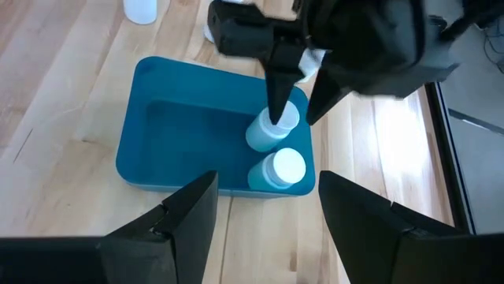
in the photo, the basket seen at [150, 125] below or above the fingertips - Above.
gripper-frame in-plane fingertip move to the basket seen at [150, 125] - Left: 125 mm and down: 31 mm.
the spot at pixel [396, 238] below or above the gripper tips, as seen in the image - Below.
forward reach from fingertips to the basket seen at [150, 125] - 183 mm.
